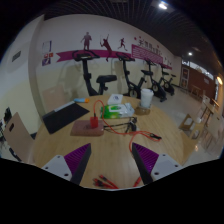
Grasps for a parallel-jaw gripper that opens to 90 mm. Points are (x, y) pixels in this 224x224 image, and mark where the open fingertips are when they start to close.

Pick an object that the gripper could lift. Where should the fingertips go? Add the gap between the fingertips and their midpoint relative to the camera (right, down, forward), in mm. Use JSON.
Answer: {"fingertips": [[149, 139], [153, 132]], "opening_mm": 64, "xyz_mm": [199, 122, 400]}

